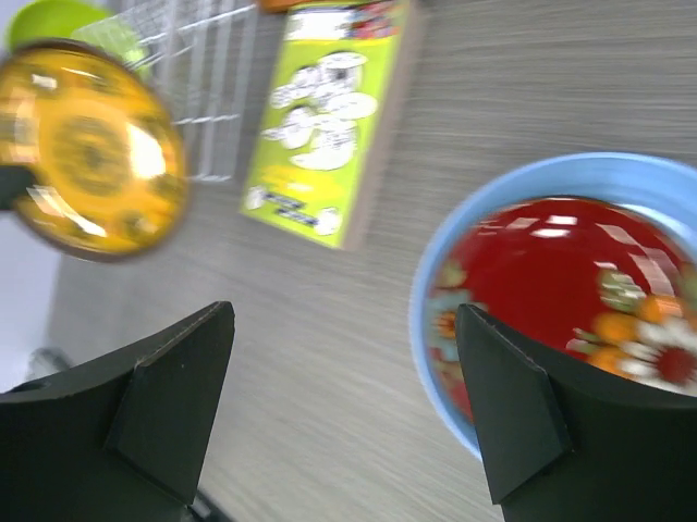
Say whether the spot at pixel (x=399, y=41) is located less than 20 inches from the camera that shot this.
Yes
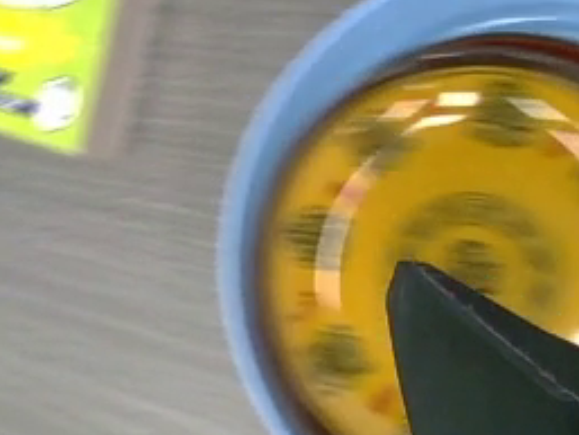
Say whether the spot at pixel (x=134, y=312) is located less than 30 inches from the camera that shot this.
Yes
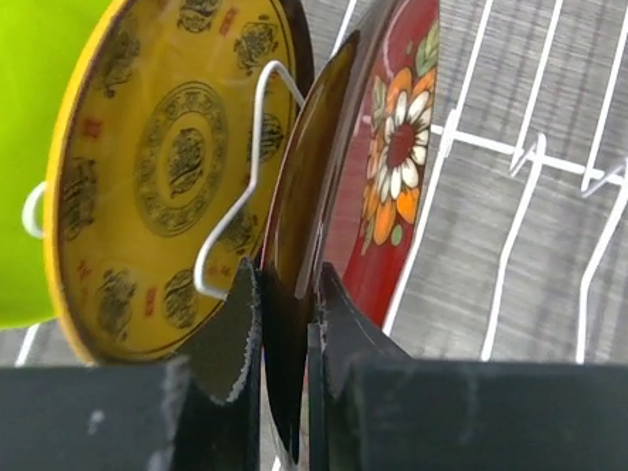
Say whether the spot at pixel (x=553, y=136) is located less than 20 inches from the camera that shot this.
Yes
